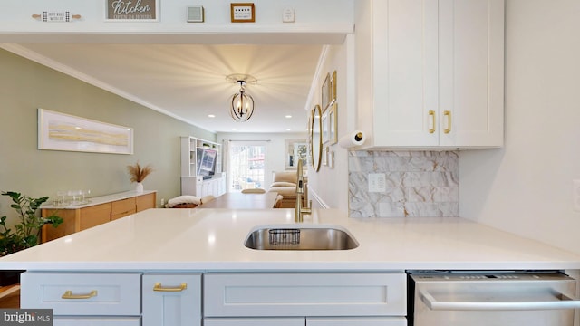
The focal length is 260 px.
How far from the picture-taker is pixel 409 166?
1608 millimetres

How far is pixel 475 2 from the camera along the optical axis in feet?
4.12

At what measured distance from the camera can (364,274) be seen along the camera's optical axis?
0.92 meters

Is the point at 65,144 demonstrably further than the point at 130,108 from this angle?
No

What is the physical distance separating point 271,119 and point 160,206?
125 inches

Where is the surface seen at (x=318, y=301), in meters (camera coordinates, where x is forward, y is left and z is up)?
(0.92, -0.10, -0.50)

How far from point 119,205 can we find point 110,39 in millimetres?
2625

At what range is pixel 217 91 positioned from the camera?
4.02 metres

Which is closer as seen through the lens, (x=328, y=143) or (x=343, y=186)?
(x=343, y=186)

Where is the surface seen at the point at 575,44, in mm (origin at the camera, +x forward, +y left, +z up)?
(960, -1072, 445)

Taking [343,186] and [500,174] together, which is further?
[343,186]

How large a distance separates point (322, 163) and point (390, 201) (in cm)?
133

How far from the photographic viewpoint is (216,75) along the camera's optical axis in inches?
130

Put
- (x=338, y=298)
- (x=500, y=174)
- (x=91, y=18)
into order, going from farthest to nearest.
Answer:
(x=91, y=18) > (x=500, y=174) > (x=338, y=298)

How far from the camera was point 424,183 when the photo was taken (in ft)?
5.28

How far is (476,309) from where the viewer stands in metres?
0.84

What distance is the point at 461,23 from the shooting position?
126 centimetres

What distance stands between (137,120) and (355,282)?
487cm

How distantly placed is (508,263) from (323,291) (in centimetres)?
67

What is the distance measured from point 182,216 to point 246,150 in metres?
7.46

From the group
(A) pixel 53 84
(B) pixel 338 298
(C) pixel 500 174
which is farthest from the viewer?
(A) pixel 53 84

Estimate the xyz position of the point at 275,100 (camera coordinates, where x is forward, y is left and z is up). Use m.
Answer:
(4.51, 0.26, 1.11)

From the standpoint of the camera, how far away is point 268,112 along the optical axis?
5.51m
